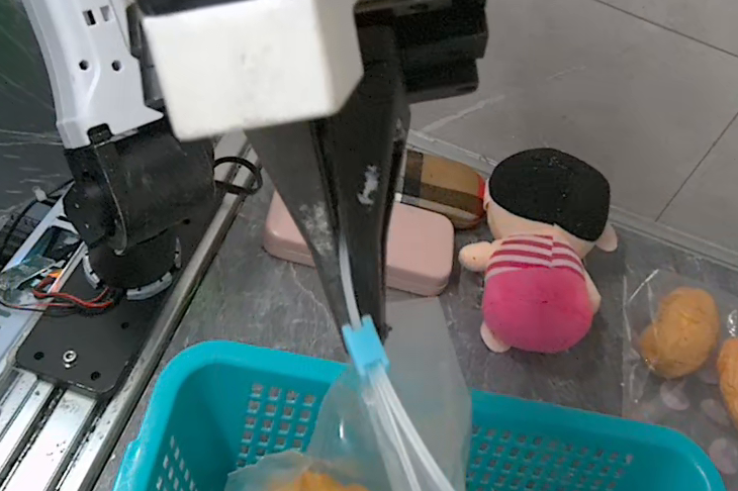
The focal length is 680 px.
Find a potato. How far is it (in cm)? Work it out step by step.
Position in the image: (681, 334)
Edge pixels: (659, 375), (706, 291)
Apparent size = √((706 − 659)² + (375 − 291)²) = 96 px
True size ≈ 8.2 cm
Depth = focal length × true size ÷ apparent size = 680 × 8.2 ÷ 96 = 58.1 cm
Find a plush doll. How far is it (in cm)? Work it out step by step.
Position in the image: (547, 196)
Edge pixels: (510, 348), (565, 153)
Apparent size = √((565 − 510)² + (348 − 153)²) = 203 px
True size ≈ 17.2 cm
Depth = focal length × true size ÷ apparent size = 680 × 17.2 ÷ 203 = 57.6 cm
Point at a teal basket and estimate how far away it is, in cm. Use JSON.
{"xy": [621, 474], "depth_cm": 45.1}
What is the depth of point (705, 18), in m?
0.650
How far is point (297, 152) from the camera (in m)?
0.187
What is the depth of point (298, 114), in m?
0.112
